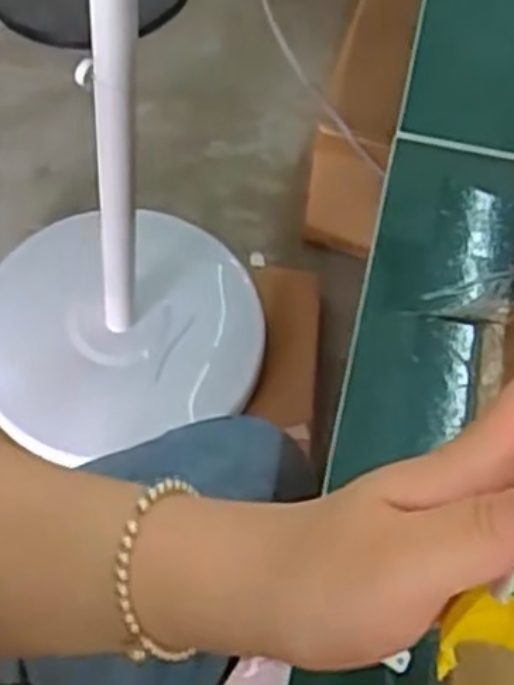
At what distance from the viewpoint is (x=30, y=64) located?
154.7 cm

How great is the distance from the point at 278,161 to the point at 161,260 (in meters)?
0.295

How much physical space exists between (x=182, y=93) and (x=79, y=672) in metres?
1.122

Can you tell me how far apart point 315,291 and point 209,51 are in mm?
505

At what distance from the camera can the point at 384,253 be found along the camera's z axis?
54.4cm

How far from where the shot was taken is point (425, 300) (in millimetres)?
528

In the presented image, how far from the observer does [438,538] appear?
27.0 cm

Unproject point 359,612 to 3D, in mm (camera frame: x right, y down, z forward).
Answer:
(29, 74, 275)

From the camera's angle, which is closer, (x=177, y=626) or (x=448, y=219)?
(x=177, y=626)

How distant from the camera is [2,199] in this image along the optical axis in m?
1.420

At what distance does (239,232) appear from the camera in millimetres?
1406

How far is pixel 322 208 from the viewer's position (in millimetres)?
1306

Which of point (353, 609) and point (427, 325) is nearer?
point (353, 609)

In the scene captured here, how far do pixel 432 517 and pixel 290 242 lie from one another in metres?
1.148

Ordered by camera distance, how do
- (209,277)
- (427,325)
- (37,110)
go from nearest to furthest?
1. (427,325)
2. (209,277)
3. (37,110)

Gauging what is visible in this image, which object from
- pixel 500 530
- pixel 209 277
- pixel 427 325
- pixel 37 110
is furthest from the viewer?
pixel 37 110

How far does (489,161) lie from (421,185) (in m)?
0.045

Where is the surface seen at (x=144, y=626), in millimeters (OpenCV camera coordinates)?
(-36, 91, 323)

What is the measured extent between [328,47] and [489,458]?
56.04 inches

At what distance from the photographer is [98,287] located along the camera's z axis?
1.242m

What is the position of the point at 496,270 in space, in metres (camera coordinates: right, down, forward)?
(0.136, -0.041, 0.532)

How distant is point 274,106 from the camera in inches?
59.28

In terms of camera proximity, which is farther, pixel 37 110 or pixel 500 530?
pixel 37 110
